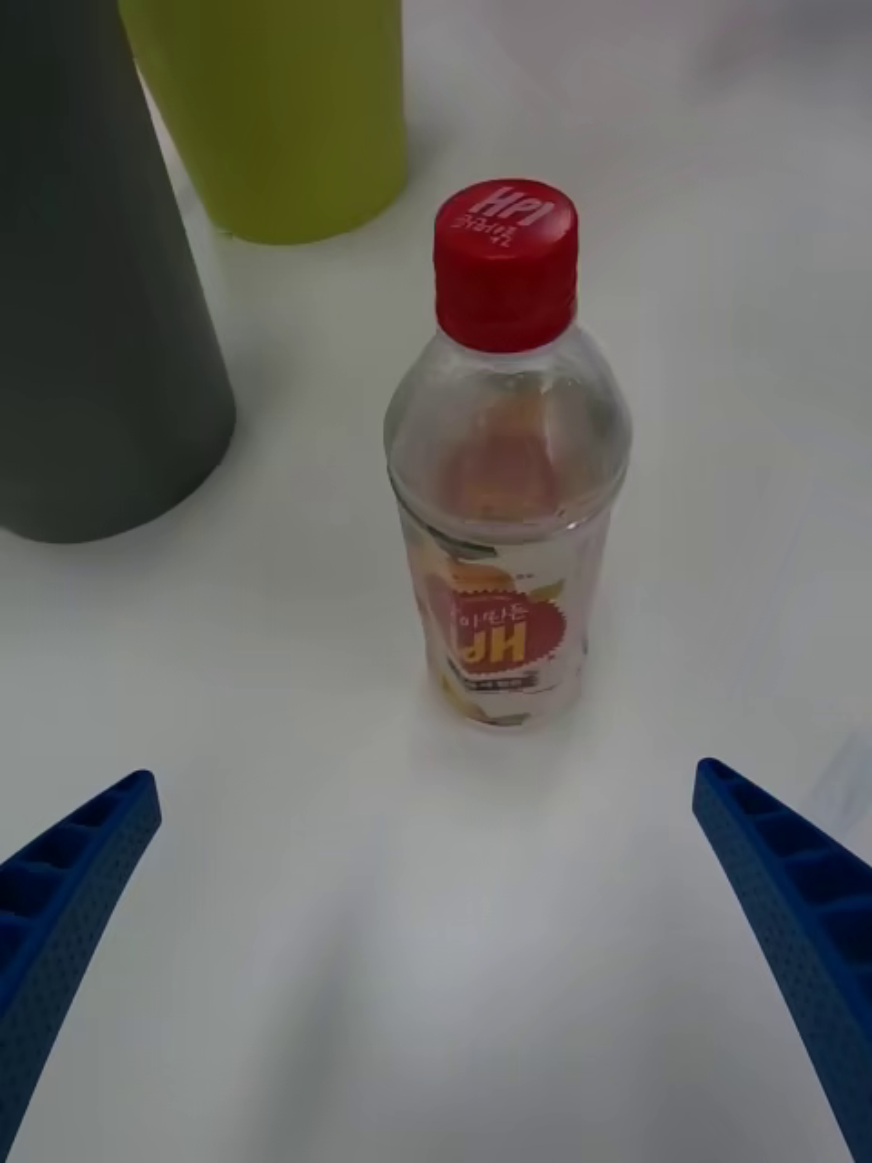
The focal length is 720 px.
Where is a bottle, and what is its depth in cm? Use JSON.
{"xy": [507, 455], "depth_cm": 17.3}
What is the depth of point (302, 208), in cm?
47.3
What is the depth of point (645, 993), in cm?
25.1
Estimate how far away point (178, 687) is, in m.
0.332
